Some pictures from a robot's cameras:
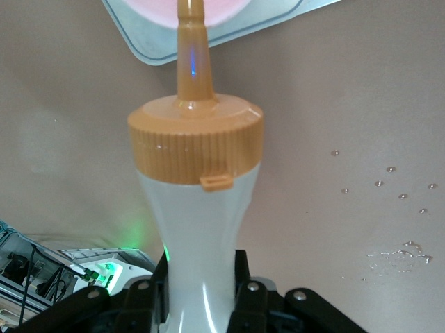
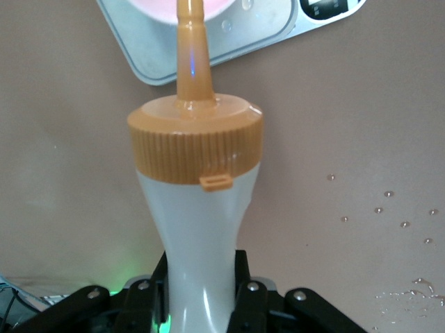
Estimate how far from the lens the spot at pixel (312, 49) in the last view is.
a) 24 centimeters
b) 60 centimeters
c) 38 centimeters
a
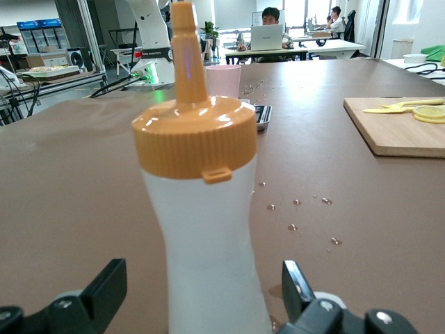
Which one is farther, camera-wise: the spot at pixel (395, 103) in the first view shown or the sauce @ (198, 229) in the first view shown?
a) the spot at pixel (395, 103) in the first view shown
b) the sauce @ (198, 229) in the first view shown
a
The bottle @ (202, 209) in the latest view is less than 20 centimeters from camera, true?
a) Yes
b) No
a
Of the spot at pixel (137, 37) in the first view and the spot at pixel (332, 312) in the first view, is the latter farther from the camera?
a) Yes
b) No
b
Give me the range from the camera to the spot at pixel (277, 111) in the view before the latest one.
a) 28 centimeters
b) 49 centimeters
a
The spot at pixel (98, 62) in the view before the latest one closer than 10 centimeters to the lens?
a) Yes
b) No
b
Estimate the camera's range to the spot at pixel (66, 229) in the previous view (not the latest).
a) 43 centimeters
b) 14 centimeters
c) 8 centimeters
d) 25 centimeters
a
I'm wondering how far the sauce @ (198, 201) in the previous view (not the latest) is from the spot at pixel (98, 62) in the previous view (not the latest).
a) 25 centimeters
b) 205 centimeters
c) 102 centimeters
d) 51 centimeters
a
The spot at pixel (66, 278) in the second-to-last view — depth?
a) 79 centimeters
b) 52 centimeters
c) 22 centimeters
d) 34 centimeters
b
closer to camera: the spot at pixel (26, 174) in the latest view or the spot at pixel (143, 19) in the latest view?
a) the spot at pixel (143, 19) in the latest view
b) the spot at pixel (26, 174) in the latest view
b
